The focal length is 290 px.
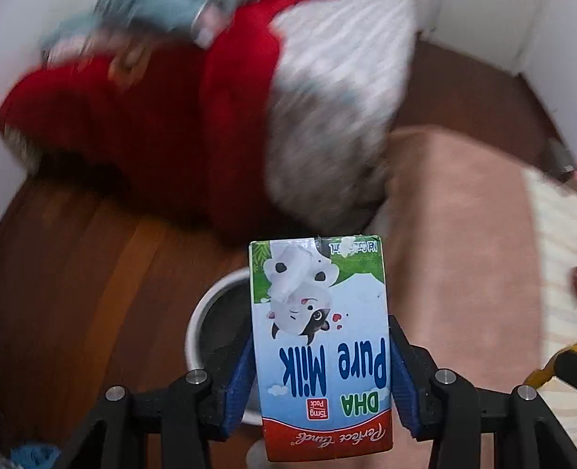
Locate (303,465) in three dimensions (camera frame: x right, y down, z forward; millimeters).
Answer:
(9, 258, 243)

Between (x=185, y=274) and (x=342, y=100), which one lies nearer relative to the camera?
(x=342, y=100)

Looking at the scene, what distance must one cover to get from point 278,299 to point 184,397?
0.047 m

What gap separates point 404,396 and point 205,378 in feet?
0.205

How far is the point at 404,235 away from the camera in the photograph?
0.365m

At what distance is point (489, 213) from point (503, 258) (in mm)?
71

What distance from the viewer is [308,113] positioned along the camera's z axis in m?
0.449

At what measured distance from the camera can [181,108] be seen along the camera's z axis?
0.498 metres

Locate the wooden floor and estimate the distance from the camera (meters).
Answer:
(85, 266), 0.778 meters

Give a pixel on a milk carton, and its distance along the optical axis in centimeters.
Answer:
(320, 341), 9.3 centimeters

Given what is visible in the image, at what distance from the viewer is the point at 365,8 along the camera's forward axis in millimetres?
707

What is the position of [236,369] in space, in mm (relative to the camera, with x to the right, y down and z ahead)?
(-17, 43, 84)

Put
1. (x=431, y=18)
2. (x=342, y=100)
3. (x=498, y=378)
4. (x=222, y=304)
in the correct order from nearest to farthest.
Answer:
1. (x=498, y=378)
2. (x=342, y=100)
3. (x=222, y=304)
4. (x=431, y=18)

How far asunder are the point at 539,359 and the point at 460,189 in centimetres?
25.7

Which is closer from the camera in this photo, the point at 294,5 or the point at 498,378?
the point at 498,378

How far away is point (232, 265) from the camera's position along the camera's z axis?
2.539 feet

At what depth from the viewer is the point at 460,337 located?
0.806ft

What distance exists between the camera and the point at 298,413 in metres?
0.087

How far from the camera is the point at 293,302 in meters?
0.098
